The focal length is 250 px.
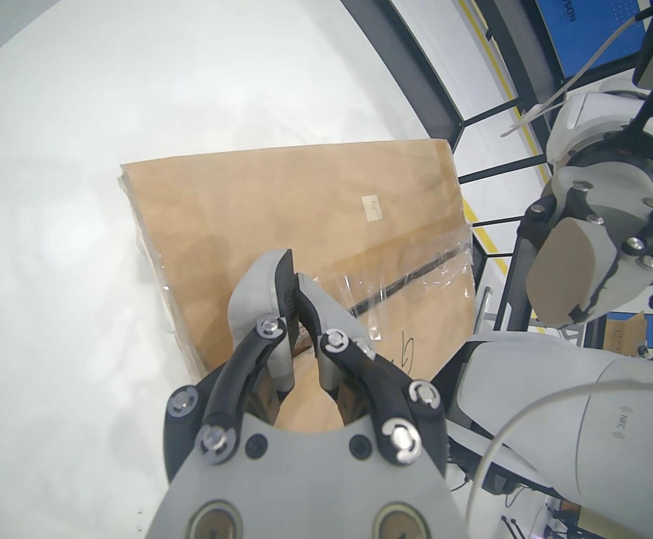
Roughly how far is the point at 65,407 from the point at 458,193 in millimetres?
467

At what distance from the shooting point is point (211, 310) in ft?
0.41

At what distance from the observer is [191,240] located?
0.399 feet

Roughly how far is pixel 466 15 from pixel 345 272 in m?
2.97

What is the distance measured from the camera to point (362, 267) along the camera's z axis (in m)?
0.19

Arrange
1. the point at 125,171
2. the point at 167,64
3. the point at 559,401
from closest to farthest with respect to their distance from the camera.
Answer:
the point at 125,171 < the point at 167,64 < the point at 559,401

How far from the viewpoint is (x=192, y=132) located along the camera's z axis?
0.891 ft

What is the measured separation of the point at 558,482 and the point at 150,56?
0.72m

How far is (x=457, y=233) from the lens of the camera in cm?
27.4

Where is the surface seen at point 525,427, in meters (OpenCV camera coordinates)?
(0.310, 0.223, 0.328)

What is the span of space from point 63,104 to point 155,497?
41.9cm

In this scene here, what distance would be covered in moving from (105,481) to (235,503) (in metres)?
0.32

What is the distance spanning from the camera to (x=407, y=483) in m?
0.05

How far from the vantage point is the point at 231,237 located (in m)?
0.13

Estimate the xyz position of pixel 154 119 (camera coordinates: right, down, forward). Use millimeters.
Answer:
(-169, -165, 250)

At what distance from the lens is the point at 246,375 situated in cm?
7.6

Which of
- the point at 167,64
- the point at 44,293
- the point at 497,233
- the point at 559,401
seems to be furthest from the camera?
the point at 497,233

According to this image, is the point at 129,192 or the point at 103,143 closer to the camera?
the point at 129,192

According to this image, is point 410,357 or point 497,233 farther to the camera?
point 497,233

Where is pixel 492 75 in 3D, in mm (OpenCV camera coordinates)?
(1598, -1758, 1998)

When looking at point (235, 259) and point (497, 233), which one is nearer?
point (235, 259)

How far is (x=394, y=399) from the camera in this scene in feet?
0.22

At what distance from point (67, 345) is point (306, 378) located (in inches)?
9.22
